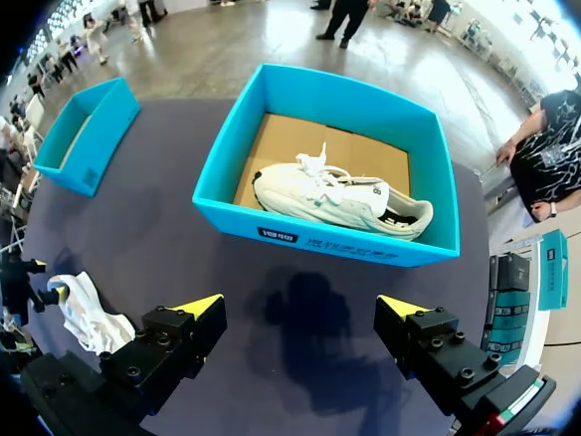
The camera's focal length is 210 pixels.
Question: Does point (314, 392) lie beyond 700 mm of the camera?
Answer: nope

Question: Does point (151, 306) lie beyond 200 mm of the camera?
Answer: yep

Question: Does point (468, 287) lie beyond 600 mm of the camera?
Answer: nope

